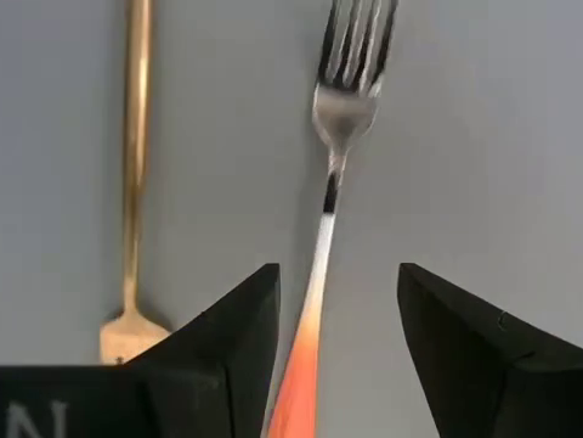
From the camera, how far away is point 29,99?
5.36 inches

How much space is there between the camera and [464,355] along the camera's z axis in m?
0.073

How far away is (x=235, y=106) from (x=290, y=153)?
24 mm

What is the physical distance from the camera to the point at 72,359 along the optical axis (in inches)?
5.95

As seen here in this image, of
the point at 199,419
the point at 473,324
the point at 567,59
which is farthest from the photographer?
the point at 567,59

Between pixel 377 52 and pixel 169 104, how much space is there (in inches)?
2.81

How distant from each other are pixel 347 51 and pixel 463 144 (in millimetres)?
51

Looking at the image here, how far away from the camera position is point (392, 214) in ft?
0.457

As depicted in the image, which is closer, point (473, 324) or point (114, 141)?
point (473, 324)

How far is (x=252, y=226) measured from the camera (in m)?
0.141

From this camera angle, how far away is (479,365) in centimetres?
6.8

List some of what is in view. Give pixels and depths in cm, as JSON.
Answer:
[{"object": "gold fork", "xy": [134, 184], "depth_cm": 13.8}, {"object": "orange-handled fork", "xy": [326, 220], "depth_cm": 13.9}]

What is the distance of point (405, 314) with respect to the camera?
10.5cm

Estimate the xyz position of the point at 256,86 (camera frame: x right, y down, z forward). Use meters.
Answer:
(-0.011, -0.044, 0.133)

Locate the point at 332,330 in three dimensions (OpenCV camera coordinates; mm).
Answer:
(15, 41, 147)

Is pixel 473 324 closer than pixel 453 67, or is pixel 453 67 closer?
pixel 473 324

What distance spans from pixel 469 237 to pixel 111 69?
5.37 inches

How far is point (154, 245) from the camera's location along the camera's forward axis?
0.470 feet
